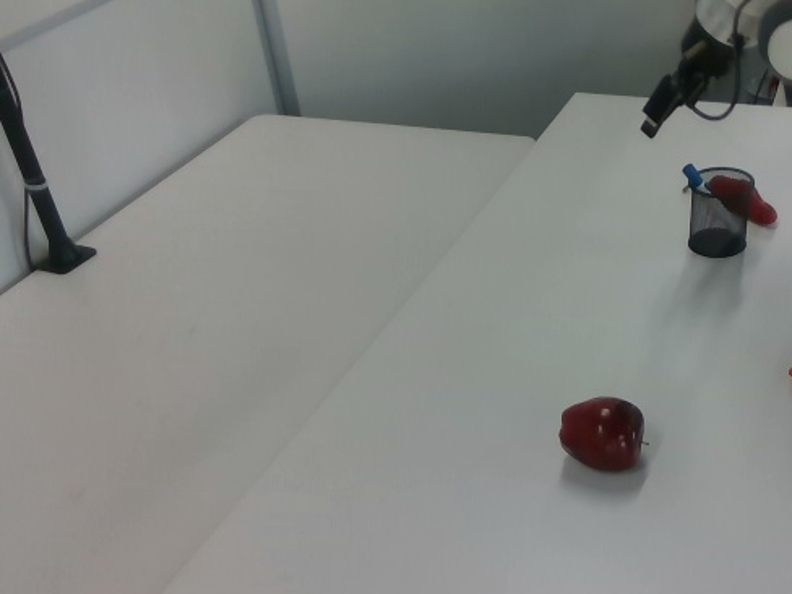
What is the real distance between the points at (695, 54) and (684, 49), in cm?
2.0
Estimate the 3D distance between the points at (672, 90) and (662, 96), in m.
0.017
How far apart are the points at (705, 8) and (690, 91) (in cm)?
11.4
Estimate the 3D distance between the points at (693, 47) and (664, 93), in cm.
6.3
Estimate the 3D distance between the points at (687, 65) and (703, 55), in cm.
2.7
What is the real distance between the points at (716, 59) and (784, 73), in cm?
15.5
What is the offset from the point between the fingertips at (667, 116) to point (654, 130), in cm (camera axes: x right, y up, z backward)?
-2.2, -2.8, 3.7
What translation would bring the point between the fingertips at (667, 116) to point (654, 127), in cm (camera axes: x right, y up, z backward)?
-2.3, -2.5, 4.3
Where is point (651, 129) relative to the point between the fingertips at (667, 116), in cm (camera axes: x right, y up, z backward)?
-2.7, -2.8, 4.5
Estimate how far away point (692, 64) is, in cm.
119.1
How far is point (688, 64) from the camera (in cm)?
119.5
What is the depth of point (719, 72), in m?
1.190
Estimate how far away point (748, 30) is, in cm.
112.4
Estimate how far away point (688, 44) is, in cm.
118.4
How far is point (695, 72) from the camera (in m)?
1.196
